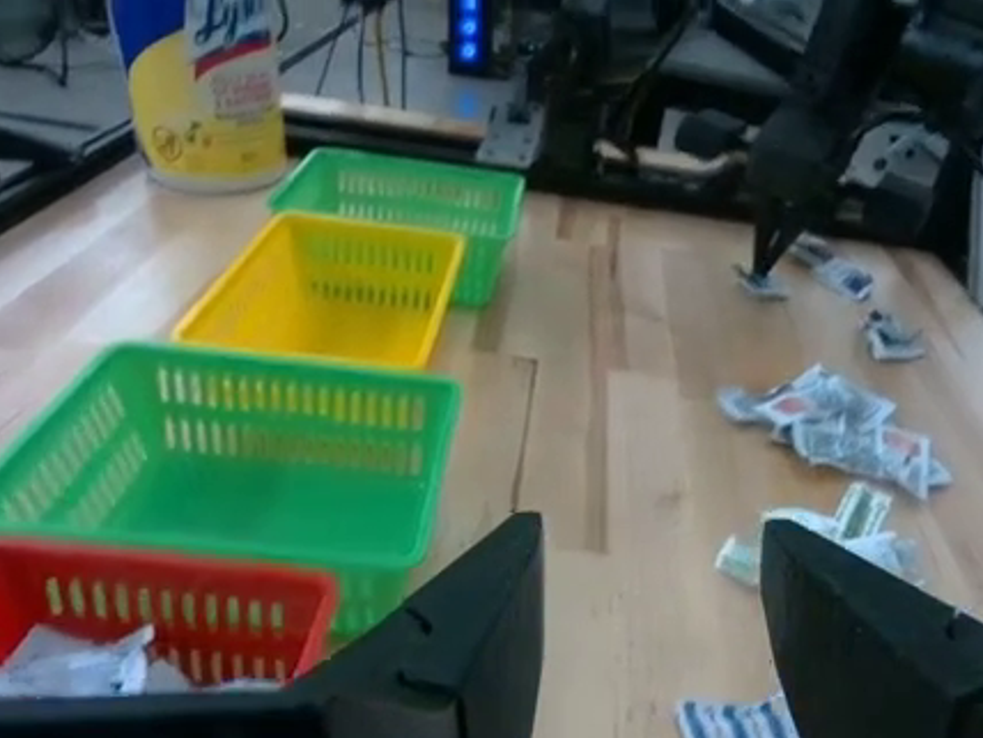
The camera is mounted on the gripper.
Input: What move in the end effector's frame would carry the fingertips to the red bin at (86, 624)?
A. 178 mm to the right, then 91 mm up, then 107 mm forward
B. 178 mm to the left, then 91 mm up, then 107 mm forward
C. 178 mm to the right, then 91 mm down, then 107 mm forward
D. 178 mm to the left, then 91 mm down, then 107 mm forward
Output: D
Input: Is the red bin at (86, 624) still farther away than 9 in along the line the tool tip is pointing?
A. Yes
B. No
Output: B
